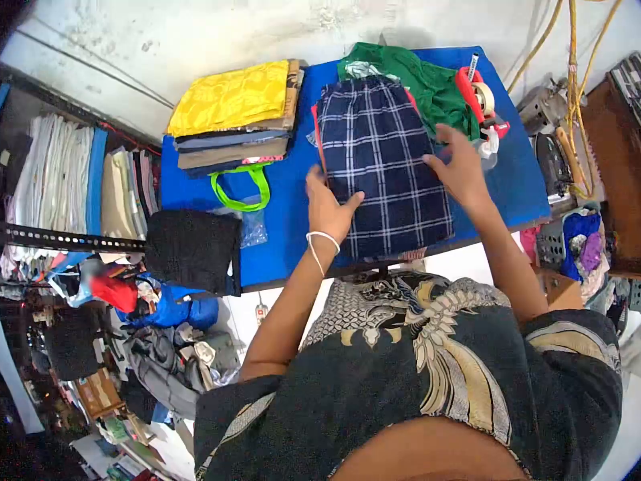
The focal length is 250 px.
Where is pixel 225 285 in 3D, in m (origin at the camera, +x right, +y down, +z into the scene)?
(-0.252, 0.120, 0.611)

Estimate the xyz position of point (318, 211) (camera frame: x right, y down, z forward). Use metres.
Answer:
(-0.003, -0.041, 0.351)

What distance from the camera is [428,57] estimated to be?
0.509m

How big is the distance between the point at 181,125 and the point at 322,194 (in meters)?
0.393

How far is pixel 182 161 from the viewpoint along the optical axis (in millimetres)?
588

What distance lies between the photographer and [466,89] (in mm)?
434

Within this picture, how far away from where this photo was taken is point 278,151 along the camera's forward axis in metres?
0.543

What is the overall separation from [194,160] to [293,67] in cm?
35.3

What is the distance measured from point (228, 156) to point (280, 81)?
0.745 ft

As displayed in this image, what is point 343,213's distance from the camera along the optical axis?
1.139 feet

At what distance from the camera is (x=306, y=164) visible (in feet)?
1.944

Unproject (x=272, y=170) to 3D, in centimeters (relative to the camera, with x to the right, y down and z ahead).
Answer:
(-12.3, -17.6, 60.3)

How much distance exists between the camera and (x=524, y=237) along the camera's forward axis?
103.4cm

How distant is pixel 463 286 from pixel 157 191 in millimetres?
928

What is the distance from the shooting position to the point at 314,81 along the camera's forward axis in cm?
58.4

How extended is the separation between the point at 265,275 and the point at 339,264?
214 millimetres

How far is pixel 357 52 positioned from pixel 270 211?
1.655 feet

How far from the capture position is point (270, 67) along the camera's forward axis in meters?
0.466
